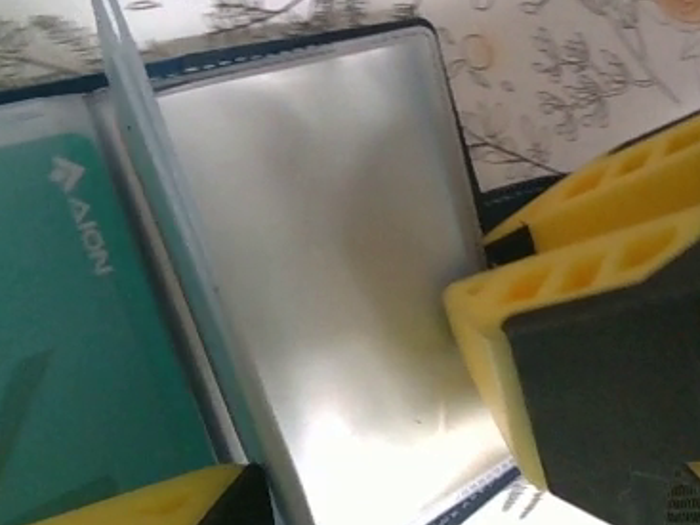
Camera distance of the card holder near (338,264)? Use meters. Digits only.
0.144

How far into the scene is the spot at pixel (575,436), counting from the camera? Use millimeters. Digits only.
118

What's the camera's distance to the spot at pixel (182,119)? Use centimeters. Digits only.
13.4

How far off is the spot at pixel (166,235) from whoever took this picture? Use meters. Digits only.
0.119

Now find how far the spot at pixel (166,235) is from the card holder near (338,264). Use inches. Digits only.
1.4

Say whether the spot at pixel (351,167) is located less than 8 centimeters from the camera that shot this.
Nope

